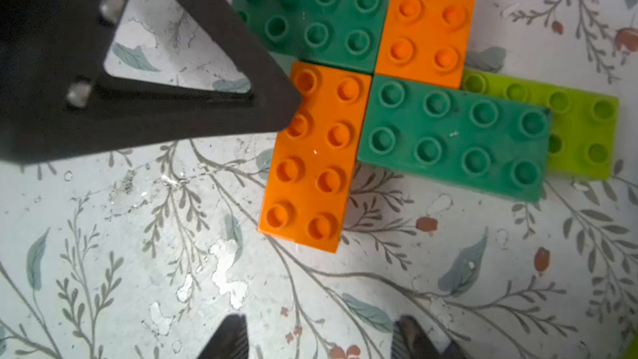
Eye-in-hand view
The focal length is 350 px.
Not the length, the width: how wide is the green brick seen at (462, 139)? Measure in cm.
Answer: 3.3 cm.
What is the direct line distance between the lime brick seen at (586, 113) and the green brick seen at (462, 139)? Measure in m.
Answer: 0.057 m.
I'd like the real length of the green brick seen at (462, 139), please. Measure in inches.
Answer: 2.6 in.
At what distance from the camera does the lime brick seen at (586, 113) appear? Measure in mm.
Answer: 141 mm.
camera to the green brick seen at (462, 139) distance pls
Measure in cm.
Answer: 13.0 cm.
